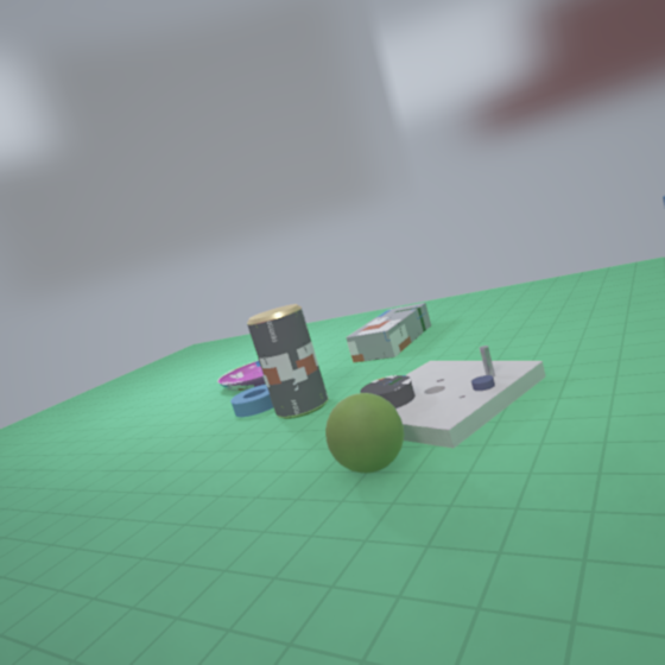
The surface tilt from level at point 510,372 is 0 degrees.
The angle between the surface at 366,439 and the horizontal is 79 degrees.
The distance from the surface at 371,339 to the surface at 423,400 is 10 inches.
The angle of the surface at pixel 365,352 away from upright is 0 degrees.
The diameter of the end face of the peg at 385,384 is 2 inches.
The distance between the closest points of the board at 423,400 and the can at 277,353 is 3 inches.
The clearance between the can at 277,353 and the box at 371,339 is 5 inches.
